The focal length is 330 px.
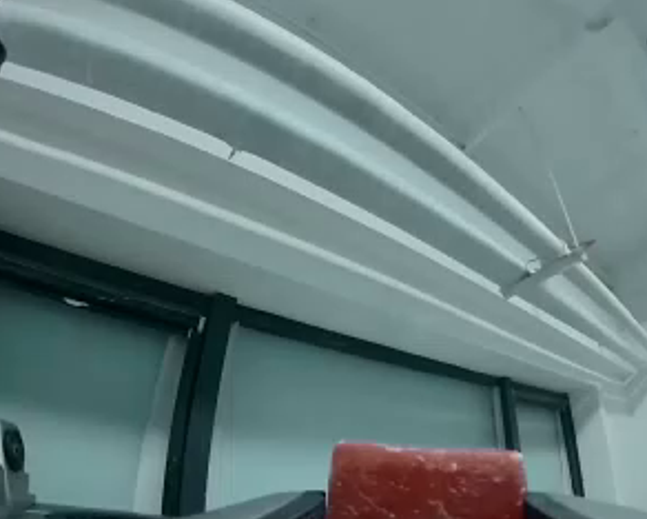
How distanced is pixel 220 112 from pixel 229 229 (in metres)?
0.345

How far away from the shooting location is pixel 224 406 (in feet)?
3.633

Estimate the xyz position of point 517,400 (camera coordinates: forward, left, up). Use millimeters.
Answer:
(1773, -1219, -880)

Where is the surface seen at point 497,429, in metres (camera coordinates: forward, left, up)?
(1.626, -1.000, -0.989)

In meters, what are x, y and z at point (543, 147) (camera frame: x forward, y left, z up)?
(2.071, -1.491, 0.875)

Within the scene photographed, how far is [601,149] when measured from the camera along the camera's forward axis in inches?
77.75

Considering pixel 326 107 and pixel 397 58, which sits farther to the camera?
pixel 397 58

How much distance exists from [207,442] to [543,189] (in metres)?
2.745

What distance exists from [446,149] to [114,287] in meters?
1.106

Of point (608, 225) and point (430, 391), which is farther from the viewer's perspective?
point (608, 225)

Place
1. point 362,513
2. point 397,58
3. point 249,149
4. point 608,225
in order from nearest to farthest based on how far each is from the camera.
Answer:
1. point 362,513
2. point 249,149
3. point 397,58
4. point 608,225

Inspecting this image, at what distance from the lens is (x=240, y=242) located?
42.67 inches

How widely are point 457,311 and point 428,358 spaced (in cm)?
30.3

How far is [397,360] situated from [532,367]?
0.846 meters

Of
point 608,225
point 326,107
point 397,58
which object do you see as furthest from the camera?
point 608,225

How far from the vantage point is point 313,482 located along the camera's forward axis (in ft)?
3.553

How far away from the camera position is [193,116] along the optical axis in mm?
908

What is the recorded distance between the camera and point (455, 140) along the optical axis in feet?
7.059

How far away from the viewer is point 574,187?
2258 mm

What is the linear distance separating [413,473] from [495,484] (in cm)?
2.5

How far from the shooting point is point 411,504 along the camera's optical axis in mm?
78

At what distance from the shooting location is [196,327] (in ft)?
3.800
